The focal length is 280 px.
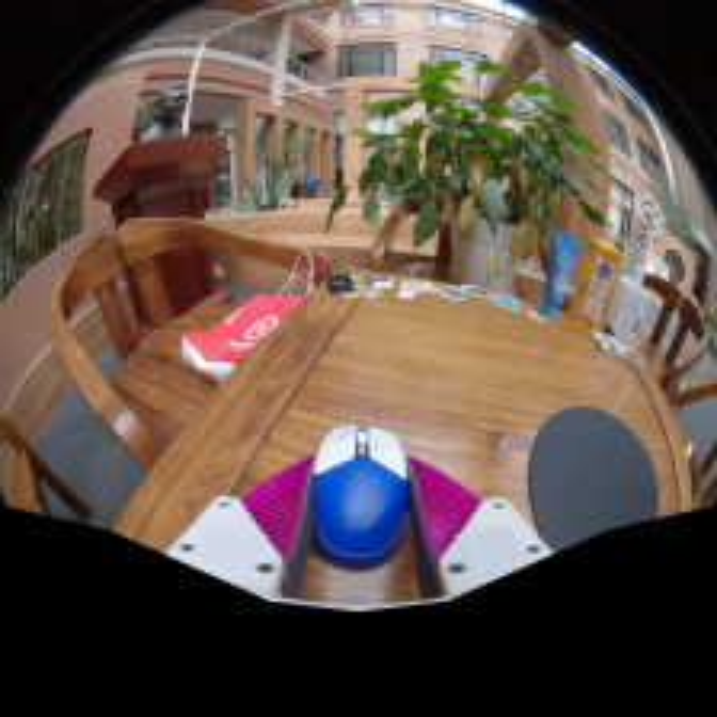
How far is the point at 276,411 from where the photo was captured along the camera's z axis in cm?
24.2

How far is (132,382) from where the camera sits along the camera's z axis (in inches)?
19.86

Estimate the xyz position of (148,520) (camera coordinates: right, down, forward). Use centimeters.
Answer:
(-16.1, 12.5, 13.6)

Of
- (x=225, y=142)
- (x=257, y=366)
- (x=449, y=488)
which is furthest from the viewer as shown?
(x=225, y=142)

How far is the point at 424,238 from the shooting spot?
0.76m

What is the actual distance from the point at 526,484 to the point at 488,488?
0.121 feet

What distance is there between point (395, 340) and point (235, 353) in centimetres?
33.0

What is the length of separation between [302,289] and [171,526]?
655mm

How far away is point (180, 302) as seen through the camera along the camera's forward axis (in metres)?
1.31

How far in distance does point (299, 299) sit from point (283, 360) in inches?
14.46

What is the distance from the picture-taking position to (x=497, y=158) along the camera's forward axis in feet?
2.17

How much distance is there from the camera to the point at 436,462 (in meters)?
0.20

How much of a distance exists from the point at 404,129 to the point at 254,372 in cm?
97.4

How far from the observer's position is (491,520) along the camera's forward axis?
83 mm

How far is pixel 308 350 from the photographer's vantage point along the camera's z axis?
319mm

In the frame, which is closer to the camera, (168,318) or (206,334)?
(206,334)

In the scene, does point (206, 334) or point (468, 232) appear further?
point (468, 232)

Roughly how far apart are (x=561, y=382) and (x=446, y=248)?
100.0 centimetres

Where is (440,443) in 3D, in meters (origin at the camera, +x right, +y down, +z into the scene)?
(0.068, 0.071, 0.220)

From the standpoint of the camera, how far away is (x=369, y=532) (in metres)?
0.11

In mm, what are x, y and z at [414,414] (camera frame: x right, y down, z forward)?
(50, 51, 246)

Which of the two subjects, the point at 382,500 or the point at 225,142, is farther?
the point at 225,142

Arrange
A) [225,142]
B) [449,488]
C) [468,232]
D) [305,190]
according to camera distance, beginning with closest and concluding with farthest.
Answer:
[449,488] < [468,232] < [225,142] < [305,190]
